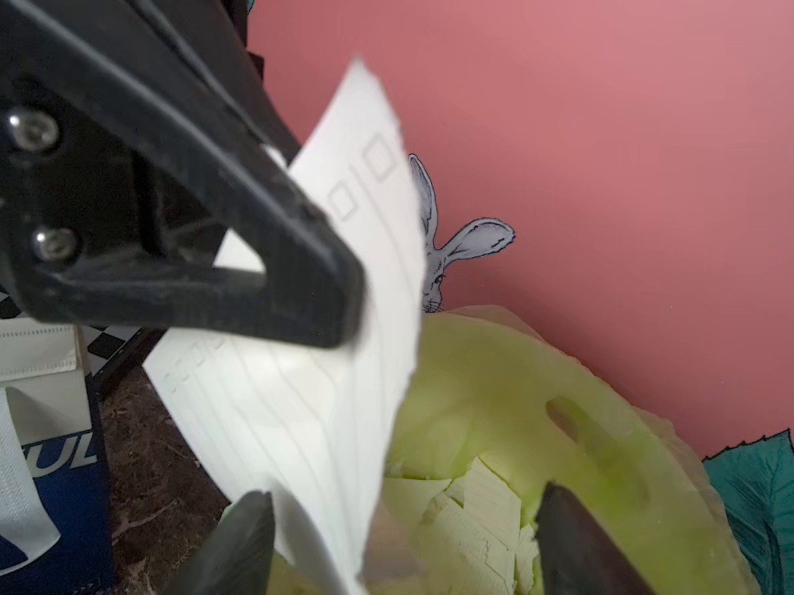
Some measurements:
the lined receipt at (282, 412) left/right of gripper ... left
